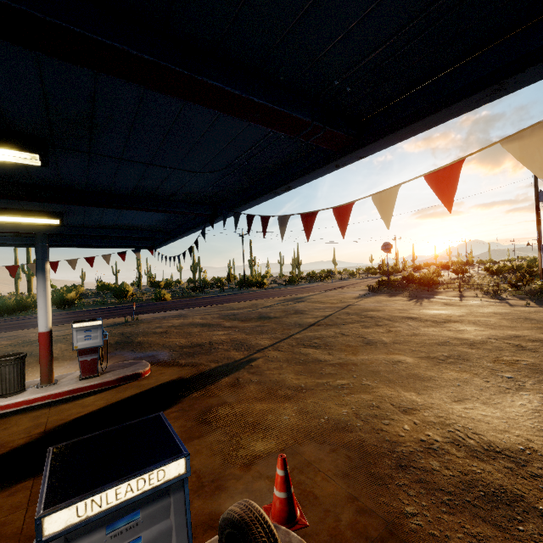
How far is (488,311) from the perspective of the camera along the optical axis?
13820 mm

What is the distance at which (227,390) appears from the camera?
6.68m

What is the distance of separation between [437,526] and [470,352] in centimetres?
672

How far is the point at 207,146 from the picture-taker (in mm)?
3213

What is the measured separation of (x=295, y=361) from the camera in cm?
845

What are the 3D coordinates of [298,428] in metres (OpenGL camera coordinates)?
(0.48, -2.83, -4.90)

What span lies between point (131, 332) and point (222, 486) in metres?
11.3

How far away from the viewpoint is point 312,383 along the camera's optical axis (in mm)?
6730

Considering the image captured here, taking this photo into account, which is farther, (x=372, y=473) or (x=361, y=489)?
(x=372, y=473)

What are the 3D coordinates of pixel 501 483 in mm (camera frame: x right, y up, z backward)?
(2855, -2633, -3377)

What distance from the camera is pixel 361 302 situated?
61.2ft

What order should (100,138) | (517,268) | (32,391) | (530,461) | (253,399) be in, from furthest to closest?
(517,268) → (32,391) → (253,399) → (530,461) → (100,138)

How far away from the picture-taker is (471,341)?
917 cm

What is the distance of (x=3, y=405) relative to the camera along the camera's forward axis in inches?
237

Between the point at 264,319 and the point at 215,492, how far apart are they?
11753mm

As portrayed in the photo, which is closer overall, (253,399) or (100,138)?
(100,138)

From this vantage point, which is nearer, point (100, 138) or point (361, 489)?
point (100, 138)

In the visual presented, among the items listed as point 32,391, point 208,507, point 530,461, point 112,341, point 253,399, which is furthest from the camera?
point 112,341

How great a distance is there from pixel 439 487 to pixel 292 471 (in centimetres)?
185

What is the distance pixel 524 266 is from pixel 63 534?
193 ft

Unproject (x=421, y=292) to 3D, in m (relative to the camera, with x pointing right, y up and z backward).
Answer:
(13.01, -1.81, -23.59)

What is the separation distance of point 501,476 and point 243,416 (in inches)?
158

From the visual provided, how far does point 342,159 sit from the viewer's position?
304cm
